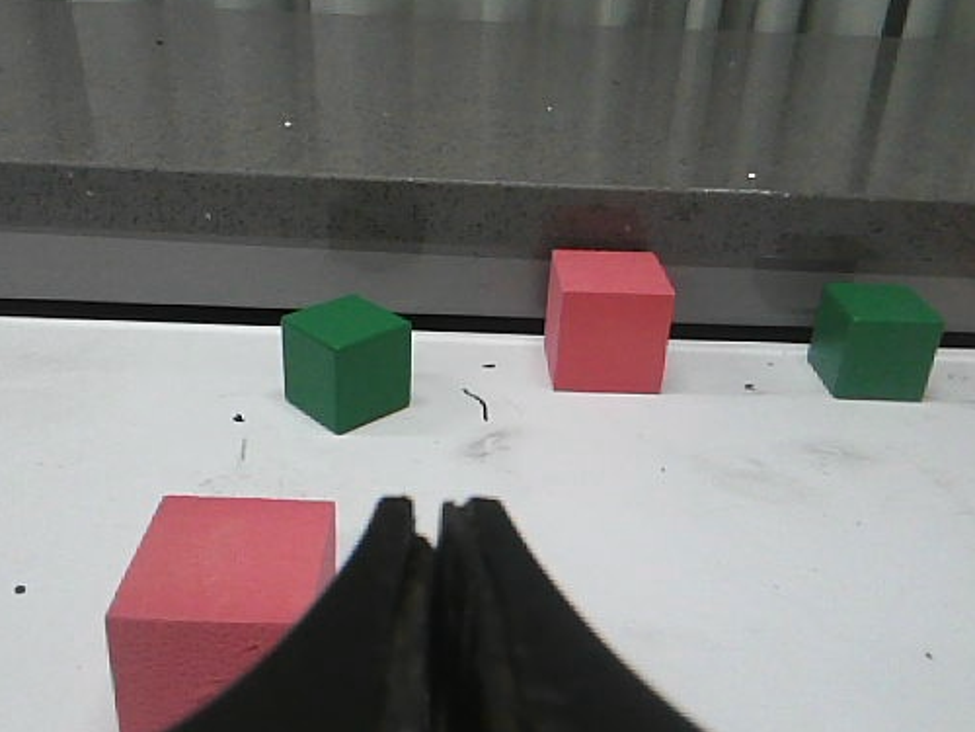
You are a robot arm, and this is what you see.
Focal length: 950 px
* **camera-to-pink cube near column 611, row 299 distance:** 19.9 in.
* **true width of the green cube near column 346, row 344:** 2.6 in.
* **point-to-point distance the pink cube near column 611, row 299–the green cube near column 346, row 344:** 5.7 in.
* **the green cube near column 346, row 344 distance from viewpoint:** 18.3 in.
